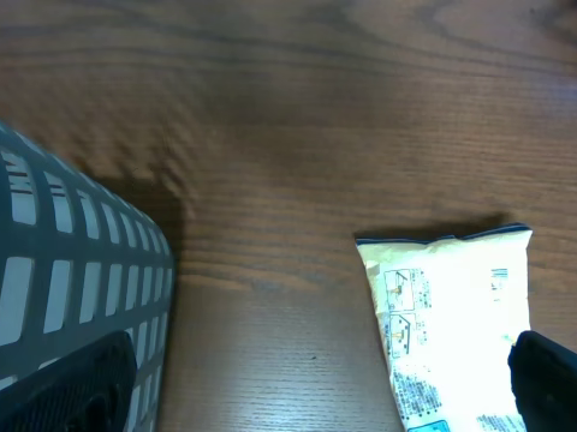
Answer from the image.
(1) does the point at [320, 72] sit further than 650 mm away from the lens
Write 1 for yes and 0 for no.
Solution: 0
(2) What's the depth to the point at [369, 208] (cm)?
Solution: About 33.1 cm.
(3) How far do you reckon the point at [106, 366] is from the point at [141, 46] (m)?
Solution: About 0.351 m.
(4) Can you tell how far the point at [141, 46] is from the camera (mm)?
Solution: About 370 mm.
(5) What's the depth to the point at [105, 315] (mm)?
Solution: About 197 mm.
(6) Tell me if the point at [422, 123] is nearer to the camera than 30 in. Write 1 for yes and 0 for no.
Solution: 1
